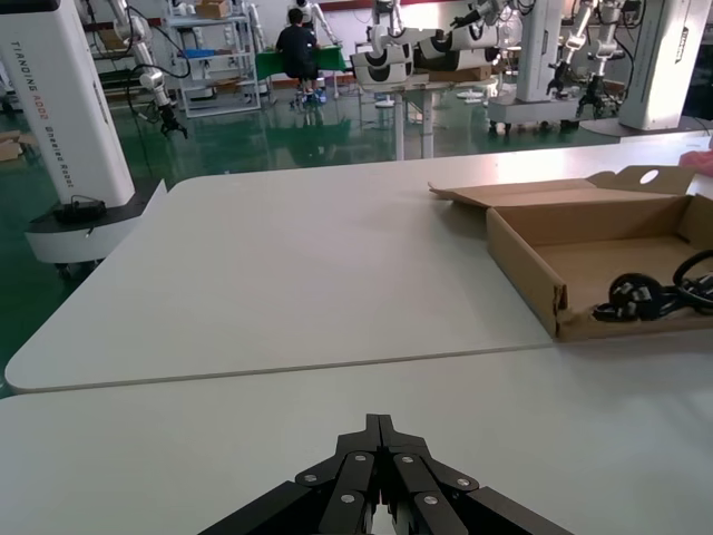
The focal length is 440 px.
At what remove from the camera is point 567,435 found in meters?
0.28

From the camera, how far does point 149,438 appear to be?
29.9cm

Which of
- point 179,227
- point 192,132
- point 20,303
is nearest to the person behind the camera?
point 179,227

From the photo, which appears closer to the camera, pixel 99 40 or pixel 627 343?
pixel 627 343

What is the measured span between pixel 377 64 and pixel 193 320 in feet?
5.86

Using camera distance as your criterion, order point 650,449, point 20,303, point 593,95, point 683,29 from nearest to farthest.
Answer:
point 650,449 → point 20,303 → point 683,29 → point 593,95

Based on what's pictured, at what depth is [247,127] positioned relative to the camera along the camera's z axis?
14.504 ft

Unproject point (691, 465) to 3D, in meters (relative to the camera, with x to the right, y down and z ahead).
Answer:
(0.199, 0.118, 0.255)

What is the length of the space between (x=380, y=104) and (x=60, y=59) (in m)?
3.50

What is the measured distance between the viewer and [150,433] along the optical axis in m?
0.30

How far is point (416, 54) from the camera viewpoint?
1.97 meters

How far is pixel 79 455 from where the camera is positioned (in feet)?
0.95

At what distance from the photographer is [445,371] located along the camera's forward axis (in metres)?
0.34

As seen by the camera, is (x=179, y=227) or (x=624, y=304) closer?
(x=624, y=304)

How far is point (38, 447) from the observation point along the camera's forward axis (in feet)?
0.98

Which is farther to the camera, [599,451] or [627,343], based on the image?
[627,343]

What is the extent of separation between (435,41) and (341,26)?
12.219ft

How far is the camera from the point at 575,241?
1.612ft

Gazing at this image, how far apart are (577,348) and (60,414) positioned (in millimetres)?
402

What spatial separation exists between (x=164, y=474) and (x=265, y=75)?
5.19 m

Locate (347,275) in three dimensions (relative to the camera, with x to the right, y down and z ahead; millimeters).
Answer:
(-7, 11, 475)

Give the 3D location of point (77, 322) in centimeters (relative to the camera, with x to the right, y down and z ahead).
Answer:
(-27.2, 5.7, 42.8)

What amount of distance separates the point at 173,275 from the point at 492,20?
192.6 cm
